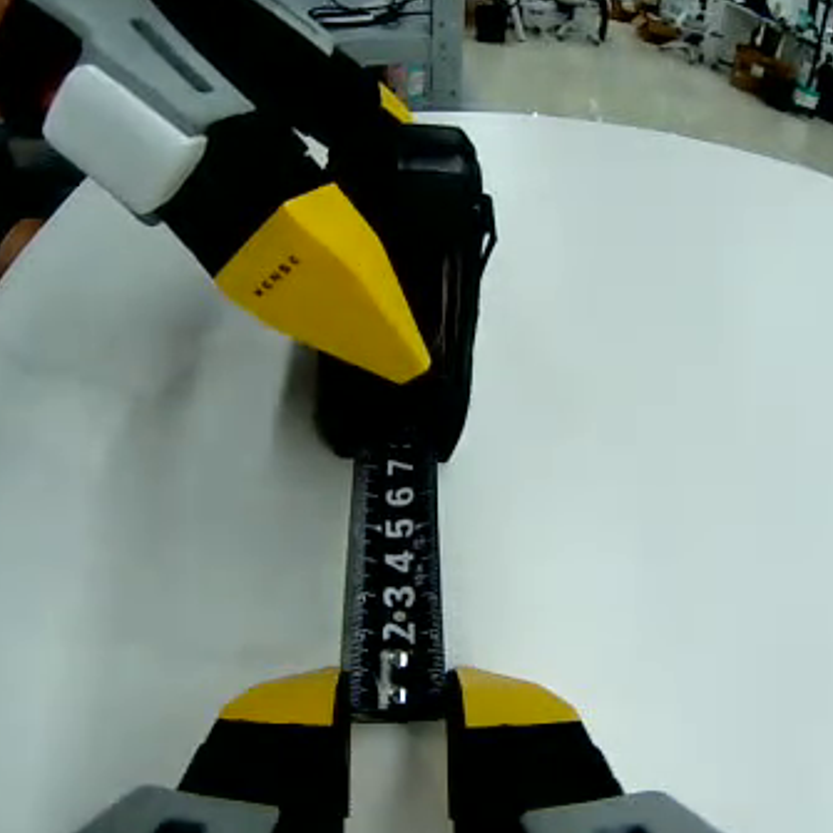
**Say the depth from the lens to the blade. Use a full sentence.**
The blade is at a depth of 0.133 m.

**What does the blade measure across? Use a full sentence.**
Side to side, the width of the blade is about 0.023 m.

